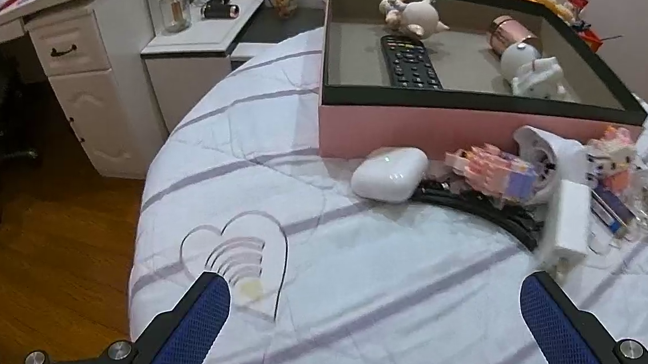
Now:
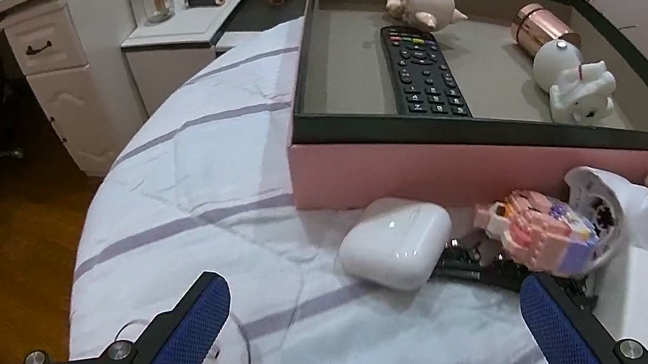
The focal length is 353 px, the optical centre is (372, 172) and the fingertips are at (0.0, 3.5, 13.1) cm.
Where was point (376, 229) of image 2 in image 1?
[376, 163]
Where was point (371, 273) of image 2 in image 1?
[372, 193]
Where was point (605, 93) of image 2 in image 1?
[554, 80]
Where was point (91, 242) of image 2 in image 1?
[158, 182]
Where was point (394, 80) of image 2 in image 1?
[390, 73]
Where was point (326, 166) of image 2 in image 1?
[344, 122]
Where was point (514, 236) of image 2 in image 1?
[471, 167]
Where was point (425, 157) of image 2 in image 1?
[412, 118]
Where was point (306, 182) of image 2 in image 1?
[329, 132]
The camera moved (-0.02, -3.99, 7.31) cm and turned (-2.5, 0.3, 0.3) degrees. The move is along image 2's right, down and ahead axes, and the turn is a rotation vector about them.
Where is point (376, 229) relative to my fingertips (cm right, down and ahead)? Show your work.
In image 1: (376, 163)
Lens distortion: small
With the camera's turn undone = (376, 163) rotated by (2.5, -0.3, -0.3) degrees = (374, 148)
Parallax in y = 148 - 229 = -81 px
Pixels from centre = 148 - 172 = -24 px
Depth = (focal length * move down - pixels from centre * move ahead) / parallax = (353 * (-3.99) - (-24) * 7.31) / (-81) = (-1408.47 - (-175.44)) / (-81) = -1233.03 / (-81) = 15.2 cm
Right of the camera = (x - centre x) * depth / focal length = (376 - 372) * 15.2 / 353 = 0.2 cm
Down from the camera = (y - centre y) * depth / focal length = (229 - 172) * 15.2 / 353 = 2.5 cm
Offset = (right, down, depth) - fingertips = (0.2, 2.5, 15.2) - (0.0, 3.5, 13.1) = (0.2, -1.0, 2.1) cm
Between the fingers? no
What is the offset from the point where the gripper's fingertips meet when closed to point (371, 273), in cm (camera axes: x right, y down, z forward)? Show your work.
In image 1: (372, 193)
Lens distortion: small
With the camera's turn undone = (372, 193) rotated by (2.5, -0.3, -0.3) degrees = (370, 178)
Parallax in y = 178 - 273 = -95 px
Pixels from centre = 178 - 172 = 6 px
Depth = (focal length * move down - pixels from centre * move ahead) / parallax = (353 * (-3.99) - 6 * 7.31) / (-95) = (-1408.47 - 43.86) / (-95) = -1452.33 / (-95) = 15.3 cm
Right of the camera = (x - centre x) * depth / focal length = (371 - 372) * 15.3 / 353 = 0.0 cm
Down from the camera = (y - centre y) * depth / focal length = (273 - 172) * 15.3 / 353 = 4.4 cm
Offset = (right, down, depth) - fingertips = (0.0, 4.4, 15.3) - (0.0, 3.5, 13.1) = (0.0, 0.9, 2.2) cm
Between the fingers? no
